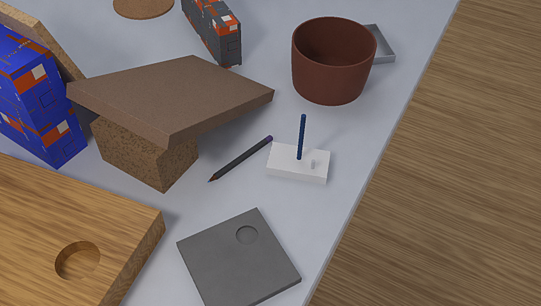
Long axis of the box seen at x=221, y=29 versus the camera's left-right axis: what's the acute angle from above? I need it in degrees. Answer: 63
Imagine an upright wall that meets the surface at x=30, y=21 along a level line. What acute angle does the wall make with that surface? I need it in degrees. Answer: 72
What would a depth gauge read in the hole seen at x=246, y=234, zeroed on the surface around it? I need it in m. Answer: 0.004
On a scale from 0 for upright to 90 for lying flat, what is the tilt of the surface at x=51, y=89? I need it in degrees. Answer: 0
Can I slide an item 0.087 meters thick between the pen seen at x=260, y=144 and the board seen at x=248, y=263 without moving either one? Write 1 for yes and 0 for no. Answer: 0
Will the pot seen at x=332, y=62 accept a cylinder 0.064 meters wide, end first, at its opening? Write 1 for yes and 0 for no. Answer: 1
